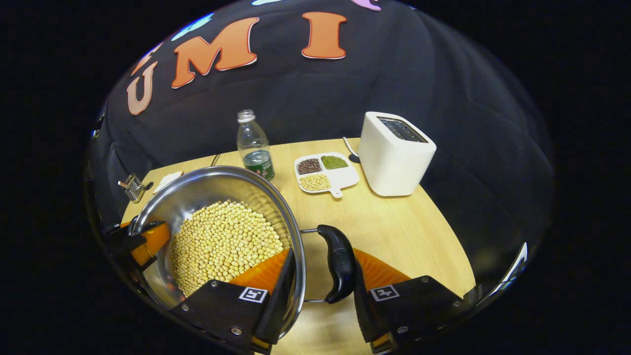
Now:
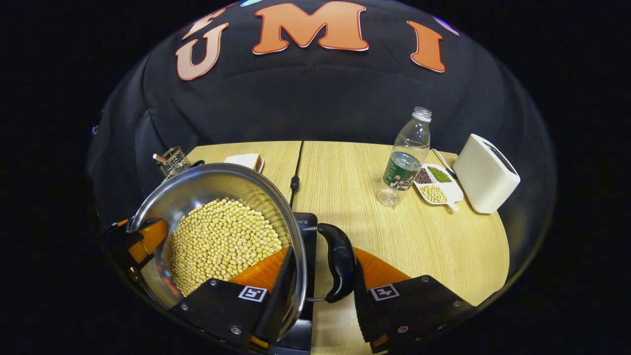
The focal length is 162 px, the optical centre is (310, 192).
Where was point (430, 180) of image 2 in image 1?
[318, 169]
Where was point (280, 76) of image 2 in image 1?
[196, 105]
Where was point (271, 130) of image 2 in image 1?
[199, 148]
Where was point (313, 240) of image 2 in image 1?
hidden
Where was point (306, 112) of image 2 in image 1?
[220, 129]
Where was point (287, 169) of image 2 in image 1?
hidden
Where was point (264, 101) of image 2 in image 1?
[189, 127]
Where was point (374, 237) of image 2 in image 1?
hidden
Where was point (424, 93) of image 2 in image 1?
[323, 87]
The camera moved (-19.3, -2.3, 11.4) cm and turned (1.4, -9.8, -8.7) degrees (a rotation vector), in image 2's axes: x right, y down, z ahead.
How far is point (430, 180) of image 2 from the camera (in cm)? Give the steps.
In image 1: (318, 169)
Lens distortion: too large to triangulate
Depth by eye: about 31.8 cm
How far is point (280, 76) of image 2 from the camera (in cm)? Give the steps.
In image 1: (196, 105)
Lens distortion: too large to triangulate
Depth by eye: about 34.4 cm
